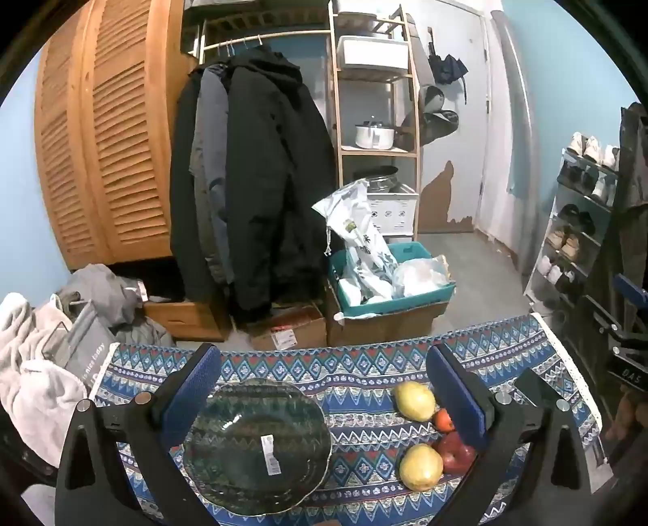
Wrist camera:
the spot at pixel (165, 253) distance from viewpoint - 72 centimeters
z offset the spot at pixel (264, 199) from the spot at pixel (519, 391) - 23 centimeters
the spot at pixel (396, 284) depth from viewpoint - 70 centimeters
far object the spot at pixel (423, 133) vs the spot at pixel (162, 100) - the spot at pixel (423, 133)
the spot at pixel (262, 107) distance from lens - 52 centimeters
